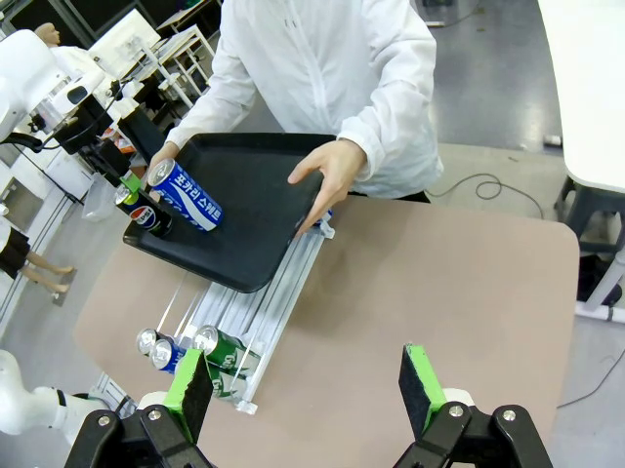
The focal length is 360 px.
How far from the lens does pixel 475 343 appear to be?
481 mm

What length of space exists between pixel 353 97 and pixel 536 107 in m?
1.663

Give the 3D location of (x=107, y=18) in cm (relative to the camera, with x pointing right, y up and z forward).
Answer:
(-247.7, 282.5, 327.9)

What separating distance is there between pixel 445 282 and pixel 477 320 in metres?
0.088

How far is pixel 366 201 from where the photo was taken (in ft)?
2.431

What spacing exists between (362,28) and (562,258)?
1.631 ft

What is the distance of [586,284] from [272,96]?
1.227m

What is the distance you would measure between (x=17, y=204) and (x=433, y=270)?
158.59 inches

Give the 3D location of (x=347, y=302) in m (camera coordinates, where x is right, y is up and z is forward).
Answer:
(0.073, -0.106, 0.646)

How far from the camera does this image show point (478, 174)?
1.632 meters

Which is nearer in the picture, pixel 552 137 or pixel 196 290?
pixel 196 290

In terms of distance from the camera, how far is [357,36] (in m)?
0.531

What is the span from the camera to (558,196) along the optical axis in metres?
1.329

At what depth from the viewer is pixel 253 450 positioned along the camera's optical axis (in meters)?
0.584

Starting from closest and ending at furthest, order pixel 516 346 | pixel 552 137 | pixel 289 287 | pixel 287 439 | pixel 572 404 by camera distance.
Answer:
pixel 516 346, pixel 287 439, pixel 289 287, pixel 572 404, pixel 552 137

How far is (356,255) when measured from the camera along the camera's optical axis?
68.8 centimetres

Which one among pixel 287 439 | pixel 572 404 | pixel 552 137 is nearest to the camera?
pixel 287 439

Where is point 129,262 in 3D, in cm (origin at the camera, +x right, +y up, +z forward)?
(-56.6, -5.6, 103.9)

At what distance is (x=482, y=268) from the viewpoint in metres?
0.532

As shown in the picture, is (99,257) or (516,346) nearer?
(516,346)

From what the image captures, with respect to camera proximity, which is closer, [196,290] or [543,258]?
[543,258]

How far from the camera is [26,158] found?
9.367ft

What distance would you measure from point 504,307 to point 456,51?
2.458 meters
